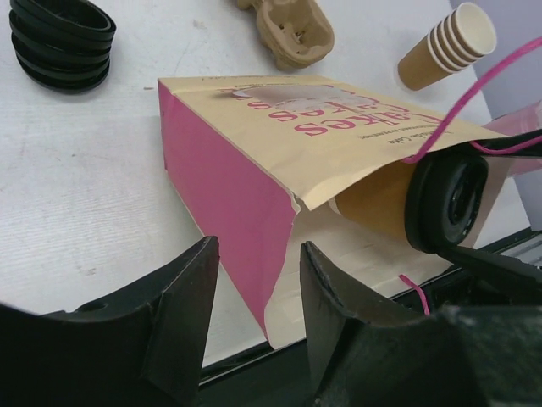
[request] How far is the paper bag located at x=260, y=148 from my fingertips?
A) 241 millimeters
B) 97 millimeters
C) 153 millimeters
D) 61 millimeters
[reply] D) 61 millimeters
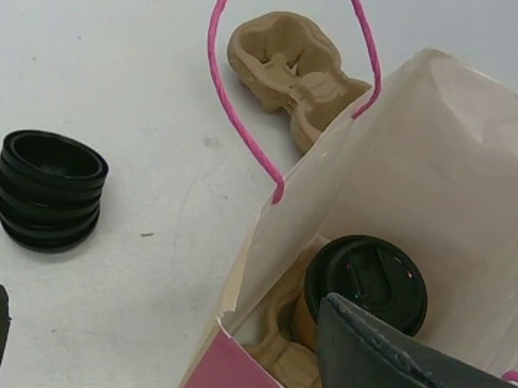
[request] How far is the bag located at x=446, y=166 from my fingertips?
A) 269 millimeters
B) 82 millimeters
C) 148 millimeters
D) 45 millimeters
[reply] A) 269 millimeters
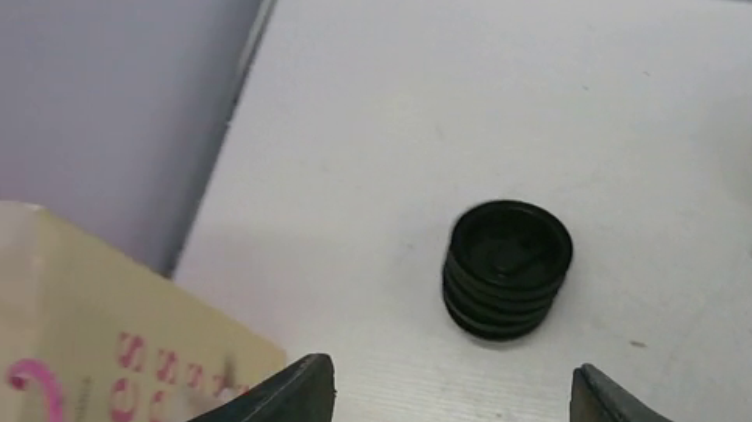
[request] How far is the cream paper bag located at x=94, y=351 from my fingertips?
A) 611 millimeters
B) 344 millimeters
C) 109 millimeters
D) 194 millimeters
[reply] D) 194 millimeters
